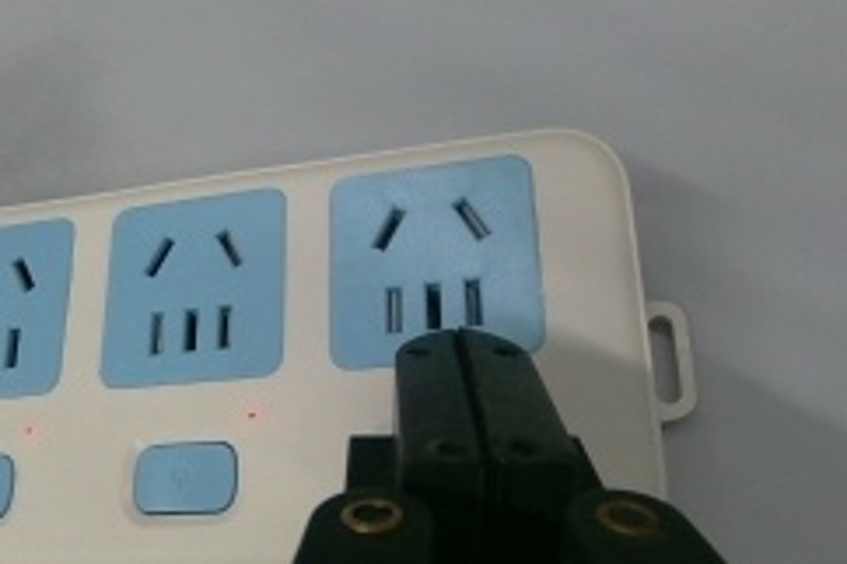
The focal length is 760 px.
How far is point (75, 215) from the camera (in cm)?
14.2
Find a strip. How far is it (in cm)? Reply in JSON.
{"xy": [197, 352], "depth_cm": 12.8}
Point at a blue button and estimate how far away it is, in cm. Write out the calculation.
Position in the image: (187, 481)
Opposite edges: (185, 443), (185, 513)
Size in pixels = 513 - 443 = 70 px
Real size ≈ 1.1 cm
Distance from the camera = focal length * real size / size in pixels = 760 * 1.1 / 70 = 11.9 cm
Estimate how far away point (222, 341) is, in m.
0.128
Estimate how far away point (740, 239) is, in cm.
14.1
